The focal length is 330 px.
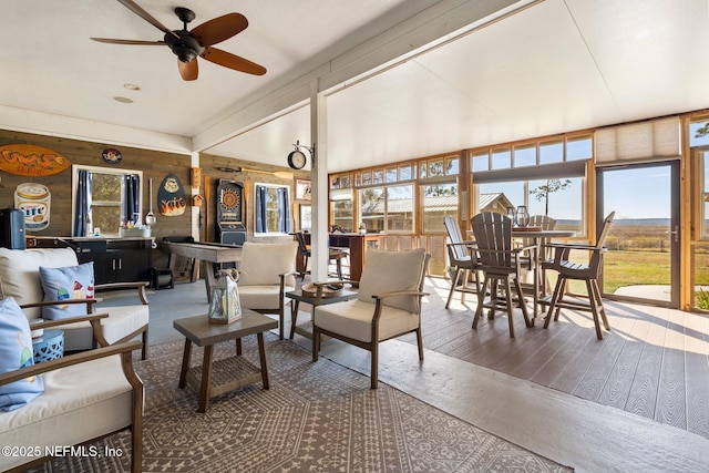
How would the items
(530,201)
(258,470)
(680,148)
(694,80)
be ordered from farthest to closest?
(530,201), (680,148), (694,80), (258,470)

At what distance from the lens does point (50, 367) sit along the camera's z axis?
3.90 ft

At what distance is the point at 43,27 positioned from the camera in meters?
2.95

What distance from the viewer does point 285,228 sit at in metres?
8.55

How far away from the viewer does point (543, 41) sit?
2.86 m

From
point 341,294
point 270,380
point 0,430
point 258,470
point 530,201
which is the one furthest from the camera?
point 530,201

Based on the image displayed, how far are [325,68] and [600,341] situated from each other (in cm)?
385

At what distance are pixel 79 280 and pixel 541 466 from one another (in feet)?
10.2

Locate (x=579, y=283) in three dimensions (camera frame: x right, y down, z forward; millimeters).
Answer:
(3756, 775, 5480)

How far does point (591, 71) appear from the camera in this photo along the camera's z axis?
338 centimetres

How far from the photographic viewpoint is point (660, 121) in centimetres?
455

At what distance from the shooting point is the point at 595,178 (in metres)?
5.11

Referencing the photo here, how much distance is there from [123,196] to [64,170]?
2.97ft

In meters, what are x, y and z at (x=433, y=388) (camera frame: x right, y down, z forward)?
(0.54, 1.03, 2.24)

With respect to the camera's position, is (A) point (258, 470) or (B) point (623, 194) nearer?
(A) point (258, 470)

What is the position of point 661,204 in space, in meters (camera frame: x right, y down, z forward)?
(4.32, -0.45, 4.62)

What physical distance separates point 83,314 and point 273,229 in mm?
6065

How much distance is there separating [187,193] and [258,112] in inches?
129

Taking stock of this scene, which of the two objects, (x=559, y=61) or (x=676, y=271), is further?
(x=676, y=271)

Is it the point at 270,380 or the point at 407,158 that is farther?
the point at 407,158

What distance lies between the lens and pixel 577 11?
97.5 inches

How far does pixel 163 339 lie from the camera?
3166 mm

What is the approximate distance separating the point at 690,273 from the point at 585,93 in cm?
285
